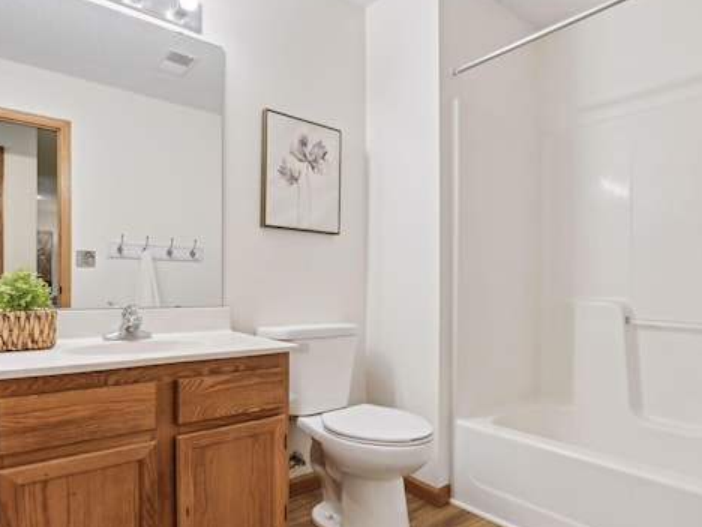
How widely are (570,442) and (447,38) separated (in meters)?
2.08

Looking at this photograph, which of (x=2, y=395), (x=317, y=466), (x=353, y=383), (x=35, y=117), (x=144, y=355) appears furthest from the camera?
(x=353, y=383)

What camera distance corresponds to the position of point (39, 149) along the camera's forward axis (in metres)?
1.68

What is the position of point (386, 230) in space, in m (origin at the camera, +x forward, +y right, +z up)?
(2.42, 0.18, 0.17)

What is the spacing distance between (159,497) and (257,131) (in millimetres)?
1491

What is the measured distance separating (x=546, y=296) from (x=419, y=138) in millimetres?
1128

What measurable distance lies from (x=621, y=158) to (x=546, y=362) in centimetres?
112

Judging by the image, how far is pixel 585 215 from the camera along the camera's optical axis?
2450 millimetres

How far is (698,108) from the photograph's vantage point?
6.76 ft

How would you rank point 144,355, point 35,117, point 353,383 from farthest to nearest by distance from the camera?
1. point 353,383
2. point 35,117
3. point 144,355

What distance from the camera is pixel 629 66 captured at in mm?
2321

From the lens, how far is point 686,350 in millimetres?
2033

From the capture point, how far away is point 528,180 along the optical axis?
255 centimetres

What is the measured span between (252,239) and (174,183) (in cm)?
39

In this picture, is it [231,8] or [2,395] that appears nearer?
[2,395]

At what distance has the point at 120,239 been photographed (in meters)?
1.82

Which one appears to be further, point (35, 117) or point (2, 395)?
point (35, 117)

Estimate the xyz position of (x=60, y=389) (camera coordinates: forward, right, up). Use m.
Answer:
(1.22, -0.72, -0.32)

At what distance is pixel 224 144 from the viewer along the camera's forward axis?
2.06 metres

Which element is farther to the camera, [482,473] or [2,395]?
[482,473]

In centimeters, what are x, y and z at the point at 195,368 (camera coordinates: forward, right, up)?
(142, -46, -31)

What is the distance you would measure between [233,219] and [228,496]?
1.10m

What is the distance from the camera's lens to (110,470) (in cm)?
128
